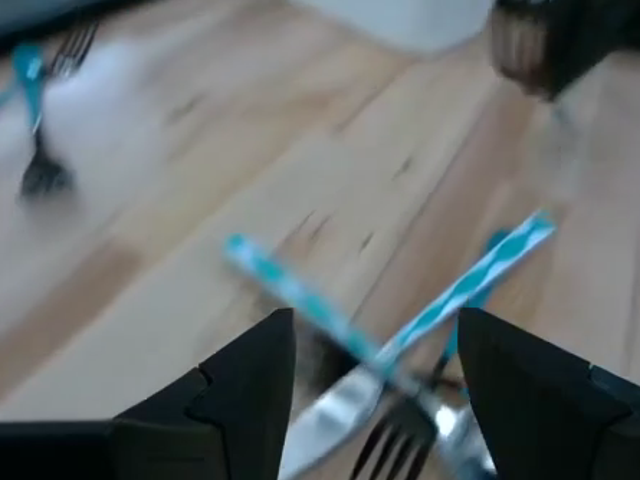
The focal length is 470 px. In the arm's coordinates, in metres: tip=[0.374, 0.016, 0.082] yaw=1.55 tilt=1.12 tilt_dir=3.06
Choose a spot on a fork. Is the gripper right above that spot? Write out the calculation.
Fork: pixel (406, 426)
Spot straight below the gripper: (331, 465)
Error right in the image ≈ 0.030 m
Error up in the image ≈ 0.016 m
Image right, in the arm's axes = (cos(yaw), sin(yaw)) = (cos(1.55), sin(1.55)) = (0.021, 1.000)
Image up, in the arm's axes = (-sin(yaw), cos(yaw)) = (-1.000, 0.021)
Move = error right * image right + error up * image up = 0.030 * (0.021, 1.000) + 0.016 * (-1.000, 0.021) = (-0.015, 0.030) m
Target = tip + move = (0.374, 0.016) + (-0.015, 0.030) = (0.359, 0.046) m
Length of the move = sqrt((-0.015)^2 + 0.030^2) = 0.034 m
Lined up (within 0.02 m)? 0.034 >= 0.02, so no
